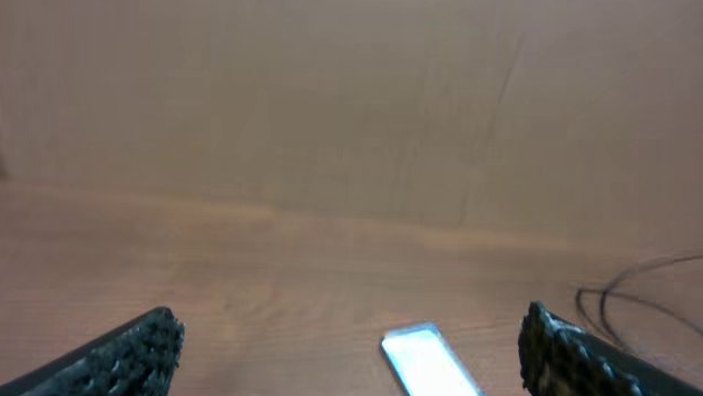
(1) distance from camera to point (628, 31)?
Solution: 588 mm.
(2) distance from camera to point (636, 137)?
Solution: 673 mm.
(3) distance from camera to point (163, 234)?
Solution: 554 mm.
